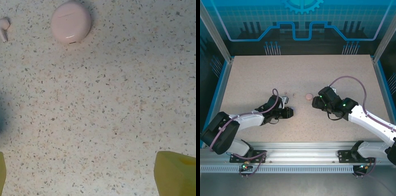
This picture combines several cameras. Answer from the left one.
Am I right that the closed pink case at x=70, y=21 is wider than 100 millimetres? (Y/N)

N

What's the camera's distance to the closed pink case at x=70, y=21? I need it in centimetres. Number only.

25.2

